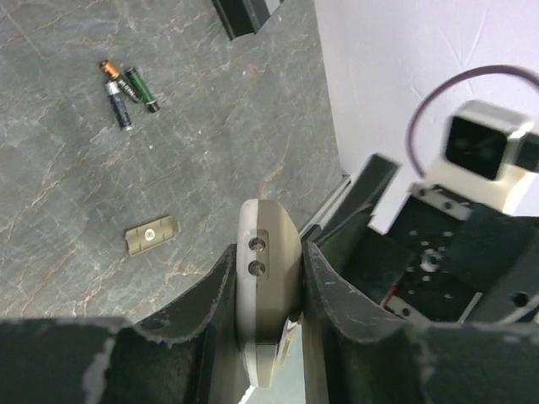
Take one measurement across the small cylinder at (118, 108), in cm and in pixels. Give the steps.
True size ~ 4.1 cm
Opposite edges: (109, 82), (127, 130)
Apparent size = sqrt((127 - 109)**2 + (130 - 82)**2) = 51 px
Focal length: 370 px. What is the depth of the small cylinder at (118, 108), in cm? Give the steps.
Distance from the camera = focal length * true size / apparent size = 370 * 4.1 / 51 = 29.7 cm
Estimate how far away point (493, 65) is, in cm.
61.2
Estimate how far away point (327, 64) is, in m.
0.732
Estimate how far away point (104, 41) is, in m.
0.303
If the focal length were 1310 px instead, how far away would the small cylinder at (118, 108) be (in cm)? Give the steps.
Distance from the camera = focal length * true size / apparent size = 1310 * 4.1 / 51 = 105.3 cm
